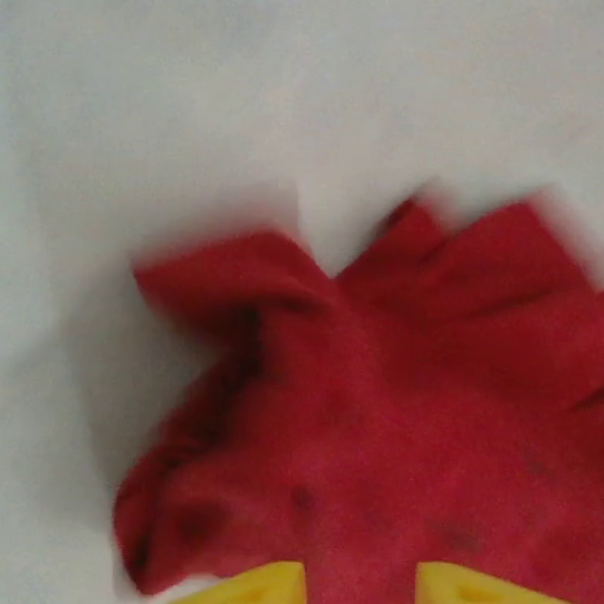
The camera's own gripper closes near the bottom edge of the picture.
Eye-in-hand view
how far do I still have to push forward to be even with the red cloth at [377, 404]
Something like 105 millimetres.
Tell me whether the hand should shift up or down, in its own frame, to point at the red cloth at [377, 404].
Go down.
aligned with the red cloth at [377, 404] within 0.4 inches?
no
